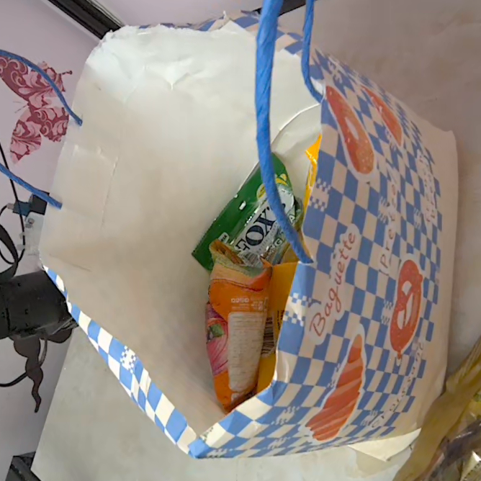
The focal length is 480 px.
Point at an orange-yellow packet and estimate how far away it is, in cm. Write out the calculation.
Pixel: (239, 281)
Edge pixels: (206, 325), (265, 329)
Size in the image = √((265 − 206)² + (329 − 325)²) = 59 px
Physical size ≈ 5.2 cm
Depth = focal length × physical size ÷ size in the image = 480 × 5.2 ÷ 59 = 42.3 cm
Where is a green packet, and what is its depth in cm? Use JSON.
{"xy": [243, 227], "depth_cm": 51.9}
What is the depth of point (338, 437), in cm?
28.4
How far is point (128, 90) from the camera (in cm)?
43.6
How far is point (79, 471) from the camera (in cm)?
69.7
